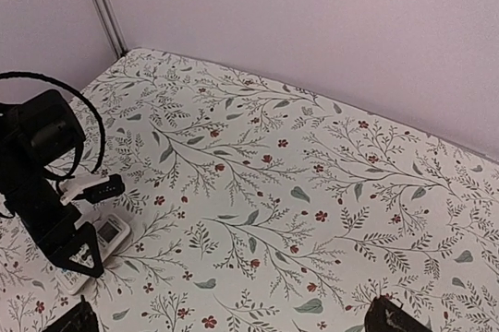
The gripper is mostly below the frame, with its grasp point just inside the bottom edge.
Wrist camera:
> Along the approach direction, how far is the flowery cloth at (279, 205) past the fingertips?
Roughly 30.1 centimeters.
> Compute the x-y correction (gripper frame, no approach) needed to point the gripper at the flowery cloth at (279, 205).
Go 7.3 centimeters to the right and 15.4 centimeters down.
